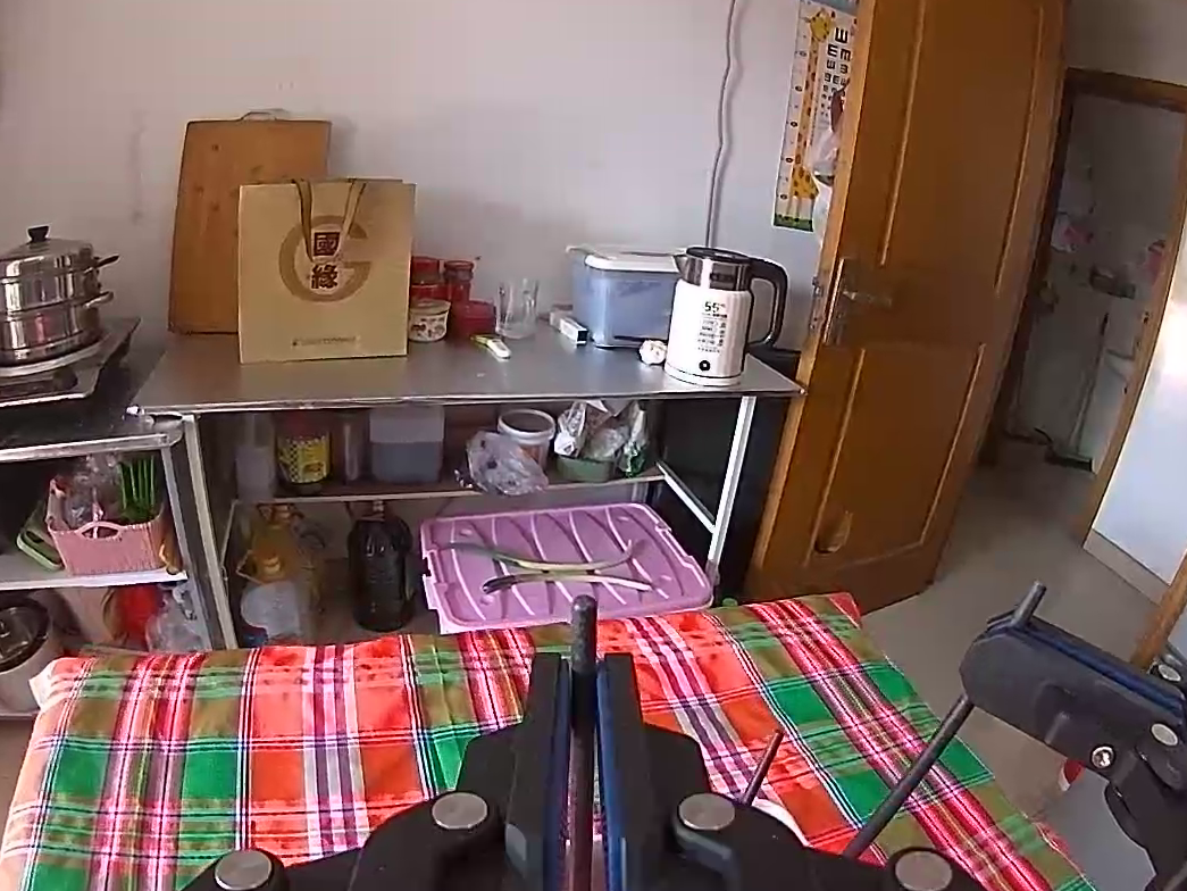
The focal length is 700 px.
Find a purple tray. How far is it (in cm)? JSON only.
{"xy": [501, 606], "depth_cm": 125.3}
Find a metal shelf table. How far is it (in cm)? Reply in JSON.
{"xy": [461, 376], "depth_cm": 117.3}
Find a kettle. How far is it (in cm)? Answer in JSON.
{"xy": [712, 314], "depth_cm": 119.7}
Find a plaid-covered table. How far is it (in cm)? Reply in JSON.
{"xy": [232, 789], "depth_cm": 41.8}
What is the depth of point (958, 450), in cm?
175.6
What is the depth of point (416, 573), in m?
1.585
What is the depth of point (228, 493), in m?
1.256
